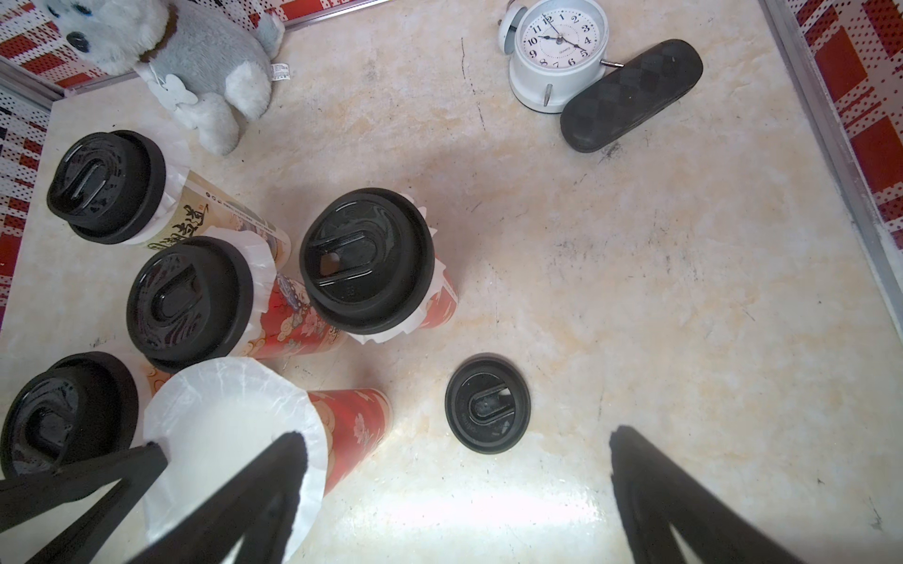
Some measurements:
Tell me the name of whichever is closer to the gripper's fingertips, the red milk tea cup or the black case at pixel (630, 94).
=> The red milk tea cup
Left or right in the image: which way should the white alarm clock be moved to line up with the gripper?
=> Left
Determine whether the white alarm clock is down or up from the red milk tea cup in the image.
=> Up
